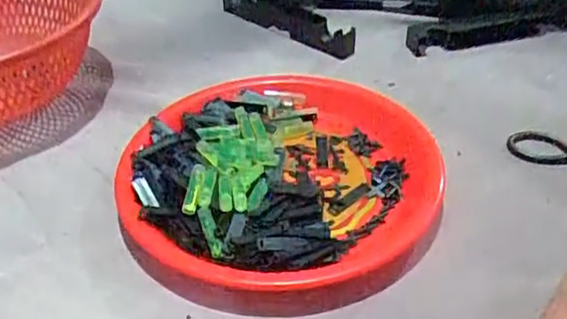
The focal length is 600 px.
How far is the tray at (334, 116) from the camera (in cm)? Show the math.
Opposite edges: (113, 181), (445, 181)
True size ≈ 27.4 cm
Apparent size = 445 − 113 = 332 px
Distance from the camera = focal length × true size / apparent size = 600 × 27.4 / 332 = 49.5 cm
